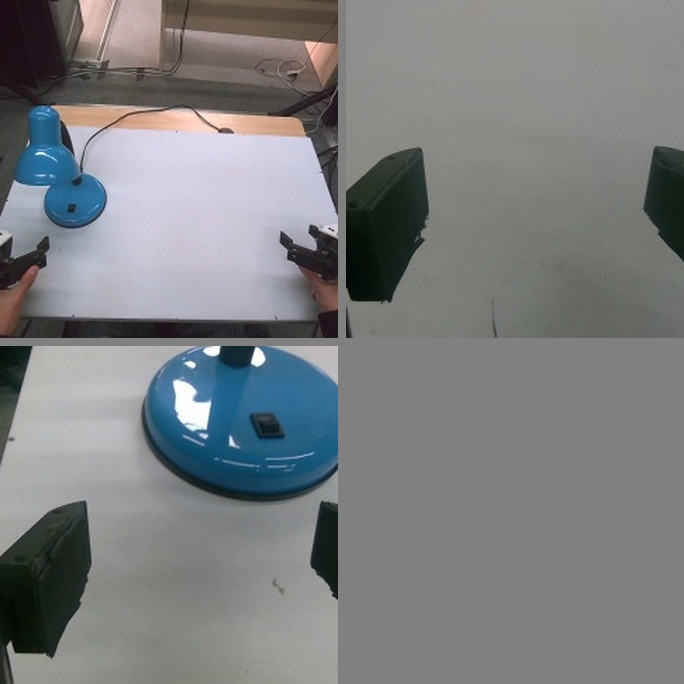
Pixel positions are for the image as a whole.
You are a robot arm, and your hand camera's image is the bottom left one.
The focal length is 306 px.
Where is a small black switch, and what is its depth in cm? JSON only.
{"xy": [268, 425], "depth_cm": 17.7}
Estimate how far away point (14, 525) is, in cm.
16.4
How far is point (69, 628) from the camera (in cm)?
13.5
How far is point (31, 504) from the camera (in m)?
0.17
